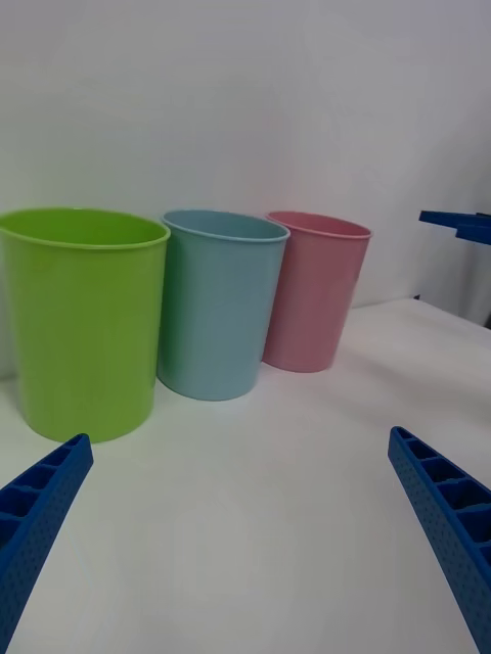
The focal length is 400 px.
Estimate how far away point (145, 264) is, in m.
0.384
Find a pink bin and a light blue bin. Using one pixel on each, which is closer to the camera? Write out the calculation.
Pink bin: pixel (312, 290), depth ≈ 57.1 cm
Light blue bin: pixel (220, 308), depth ≈ 47.6 cm
Depths: 47.6 < 57.1
Closer: light blue bin
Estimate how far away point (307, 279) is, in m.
0.565
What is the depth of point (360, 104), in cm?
69.7
